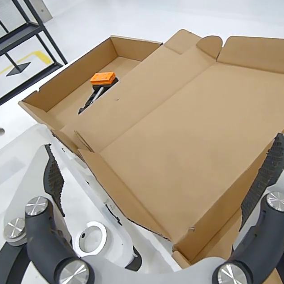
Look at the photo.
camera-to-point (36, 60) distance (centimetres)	305.9
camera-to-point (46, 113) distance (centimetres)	57.9
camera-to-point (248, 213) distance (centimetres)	8.6
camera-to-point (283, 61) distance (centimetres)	32.0
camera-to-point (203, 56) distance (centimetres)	45.3
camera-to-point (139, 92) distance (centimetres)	43.2
